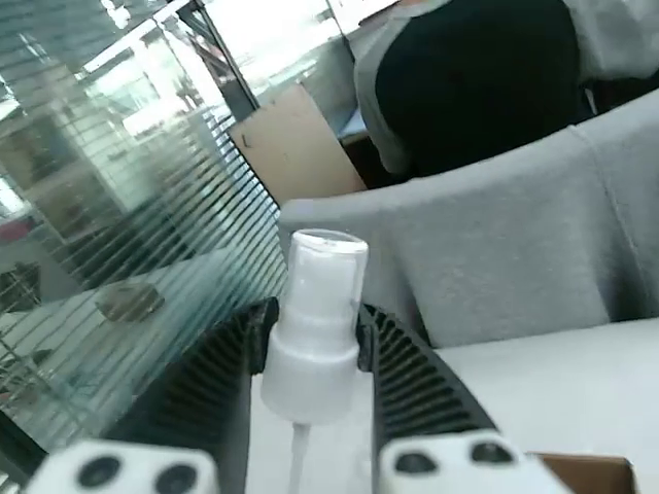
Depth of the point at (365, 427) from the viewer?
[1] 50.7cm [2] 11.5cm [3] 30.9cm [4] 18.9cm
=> 1
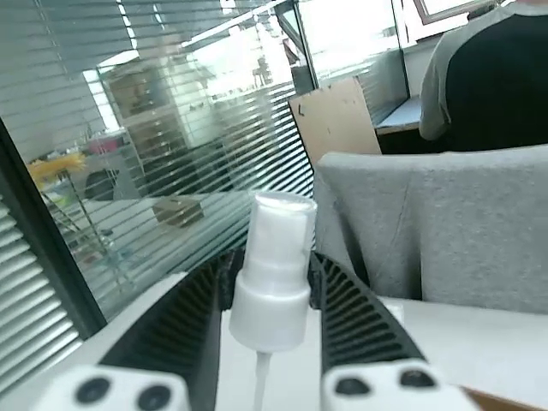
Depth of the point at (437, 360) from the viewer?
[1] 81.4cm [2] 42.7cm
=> 2
